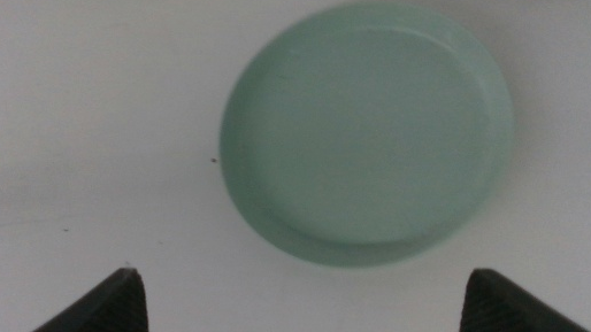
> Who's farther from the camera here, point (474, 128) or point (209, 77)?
point (209, 77)
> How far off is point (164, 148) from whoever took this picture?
382 mm
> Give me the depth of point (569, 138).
322 mm
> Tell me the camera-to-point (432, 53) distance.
362 mm
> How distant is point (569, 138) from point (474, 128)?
53 mm
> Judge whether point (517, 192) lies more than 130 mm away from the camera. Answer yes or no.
yes
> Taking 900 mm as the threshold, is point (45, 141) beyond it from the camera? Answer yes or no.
no
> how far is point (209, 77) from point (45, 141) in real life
141 mm
